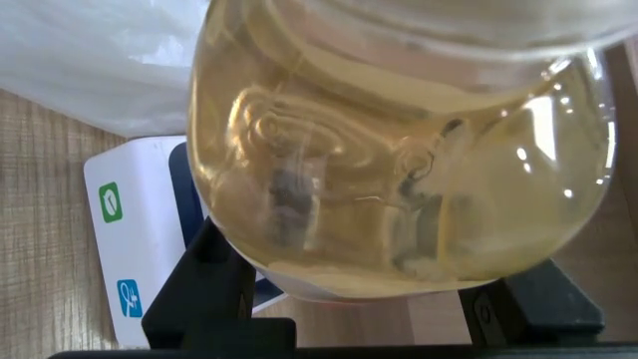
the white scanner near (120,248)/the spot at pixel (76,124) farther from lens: the spot at pixel (76,124)
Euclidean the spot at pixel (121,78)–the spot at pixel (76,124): 44 millimetres
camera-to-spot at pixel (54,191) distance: 137 millimetres
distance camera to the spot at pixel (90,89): 130 millimetres
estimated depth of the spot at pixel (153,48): 118 millimetres
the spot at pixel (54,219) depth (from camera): 135 millimetres
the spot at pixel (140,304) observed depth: 127 millimetres
